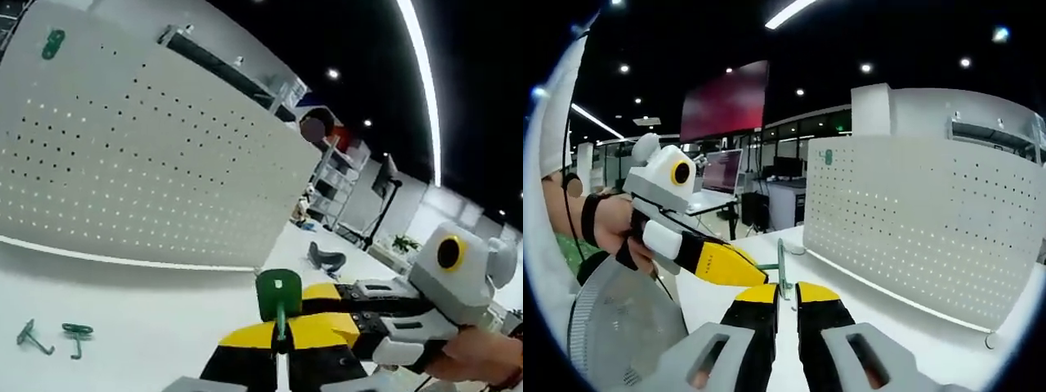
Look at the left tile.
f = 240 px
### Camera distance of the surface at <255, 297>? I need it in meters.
0.49 meters from the camera.

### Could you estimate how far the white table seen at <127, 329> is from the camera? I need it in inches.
Estimated at 10 inches.

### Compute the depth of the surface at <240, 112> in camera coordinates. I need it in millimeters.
Close to 409 millimeters.

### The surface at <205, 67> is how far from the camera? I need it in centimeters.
Approximately 253 centimeters.

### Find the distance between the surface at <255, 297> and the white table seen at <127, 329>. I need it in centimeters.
That's roughly 31 centimeters.

